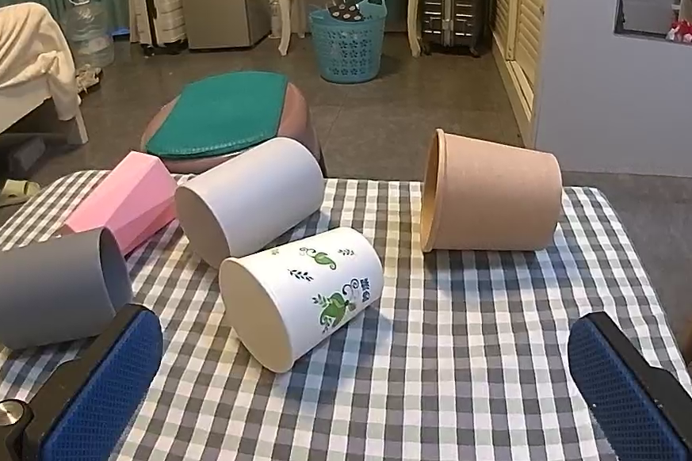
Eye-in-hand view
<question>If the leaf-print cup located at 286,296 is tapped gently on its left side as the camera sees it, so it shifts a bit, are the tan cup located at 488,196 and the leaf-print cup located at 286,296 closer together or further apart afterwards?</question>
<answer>closer together</answer>
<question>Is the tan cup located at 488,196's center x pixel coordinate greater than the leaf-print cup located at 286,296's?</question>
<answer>yes</answer>
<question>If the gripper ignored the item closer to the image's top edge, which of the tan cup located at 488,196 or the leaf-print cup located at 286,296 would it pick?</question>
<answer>the leaf-print cup</answer>
